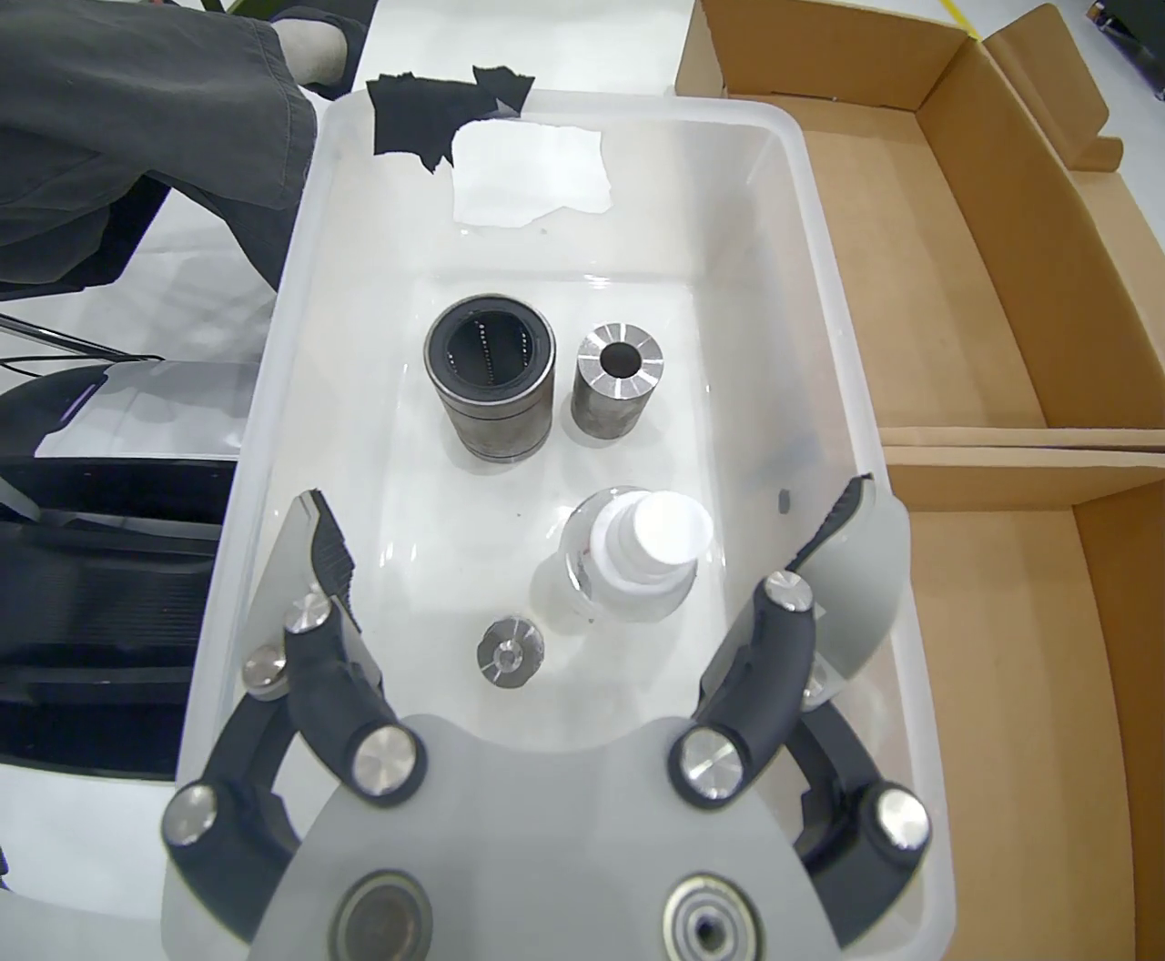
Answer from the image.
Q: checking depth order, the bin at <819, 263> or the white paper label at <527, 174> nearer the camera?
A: the bin
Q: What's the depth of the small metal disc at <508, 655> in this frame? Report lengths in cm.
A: approx. 15.5 cm
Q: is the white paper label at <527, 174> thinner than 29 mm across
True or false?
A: false
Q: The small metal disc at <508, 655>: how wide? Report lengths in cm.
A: approx. 2.4 cm
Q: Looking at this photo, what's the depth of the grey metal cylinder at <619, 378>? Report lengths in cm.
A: approx. 20.3 cm
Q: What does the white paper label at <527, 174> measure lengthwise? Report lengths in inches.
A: approx. 2.9 in
